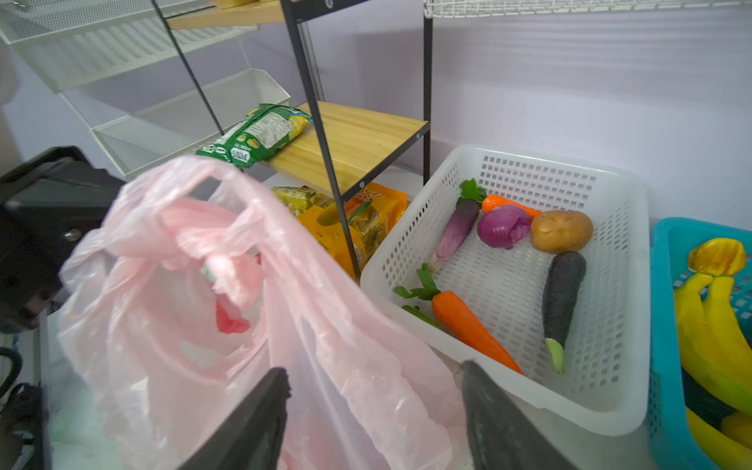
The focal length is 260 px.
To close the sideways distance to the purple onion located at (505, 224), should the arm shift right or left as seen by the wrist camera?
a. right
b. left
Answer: a
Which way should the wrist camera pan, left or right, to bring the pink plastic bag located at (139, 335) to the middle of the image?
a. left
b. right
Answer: a
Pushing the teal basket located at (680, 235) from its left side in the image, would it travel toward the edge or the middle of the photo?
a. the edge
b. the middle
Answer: a
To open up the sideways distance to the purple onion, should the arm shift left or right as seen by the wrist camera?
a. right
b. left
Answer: b
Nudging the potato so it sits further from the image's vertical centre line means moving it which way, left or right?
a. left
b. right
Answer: b
